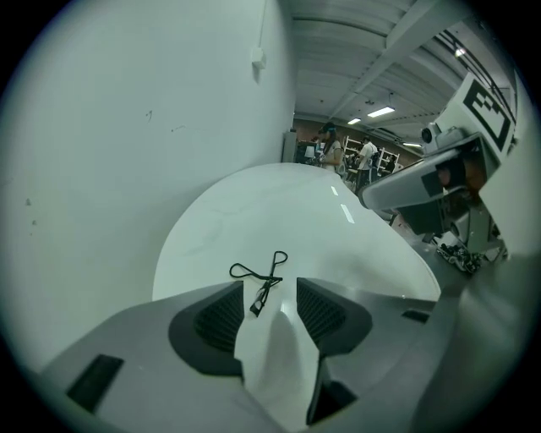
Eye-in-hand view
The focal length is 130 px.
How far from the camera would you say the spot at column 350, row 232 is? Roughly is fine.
It's about 10 in away.
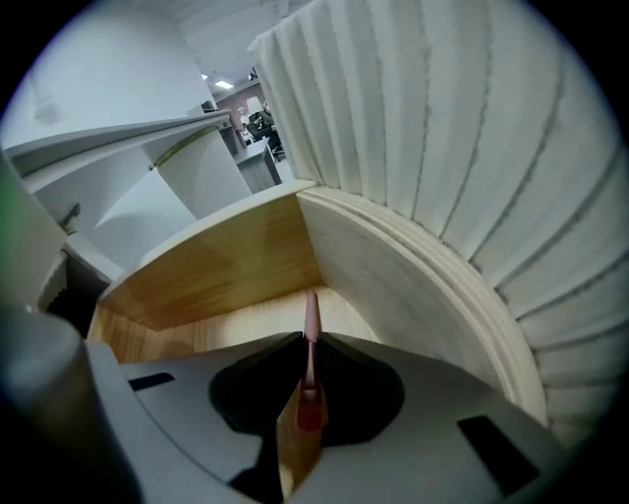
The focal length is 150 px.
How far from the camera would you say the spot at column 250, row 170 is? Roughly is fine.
It's about 47 in away.
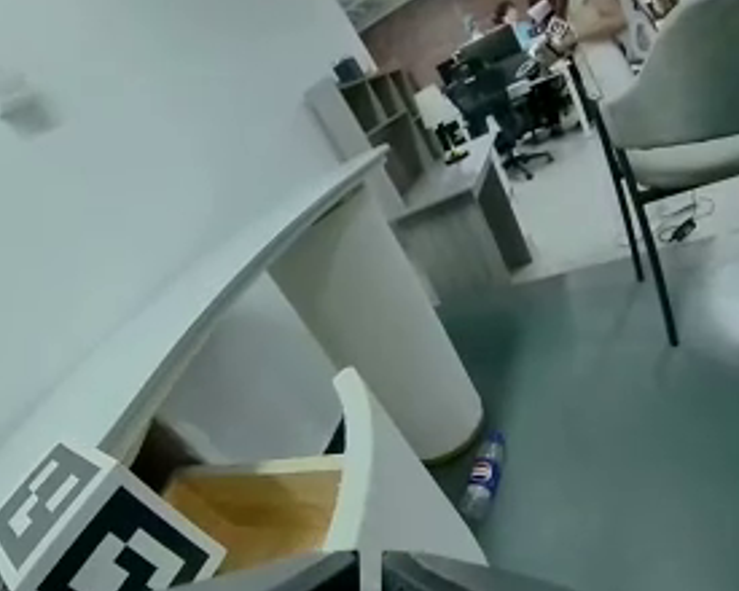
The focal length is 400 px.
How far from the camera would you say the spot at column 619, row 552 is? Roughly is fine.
It's about 24 in away.
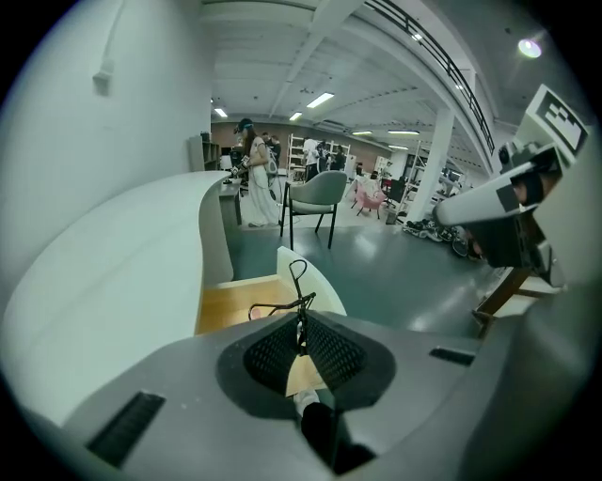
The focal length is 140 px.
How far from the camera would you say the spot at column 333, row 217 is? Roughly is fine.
It's about 54 in away.
